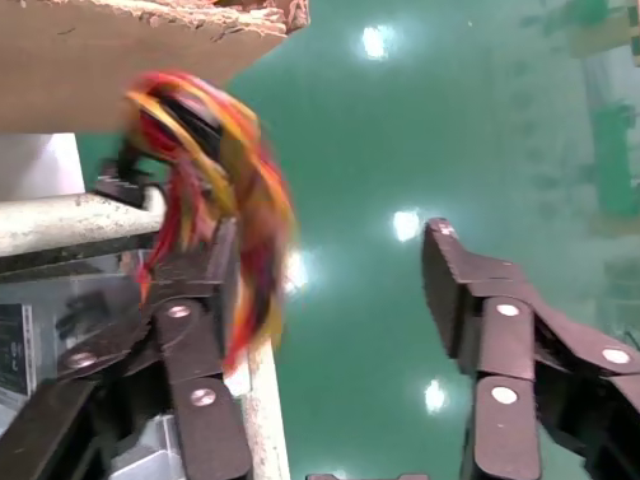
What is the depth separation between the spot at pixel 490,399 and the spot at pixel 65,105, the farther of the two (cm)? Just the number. 18.7
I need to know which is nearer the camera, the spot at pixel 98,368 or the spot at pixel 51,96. spot at pixel 98,368
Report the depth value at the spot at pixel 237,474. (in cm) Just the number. 7.9
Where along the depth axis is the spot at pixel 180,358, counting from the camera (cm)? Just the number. 10.1
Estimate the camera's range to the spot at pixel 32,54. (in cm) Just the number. 21.8
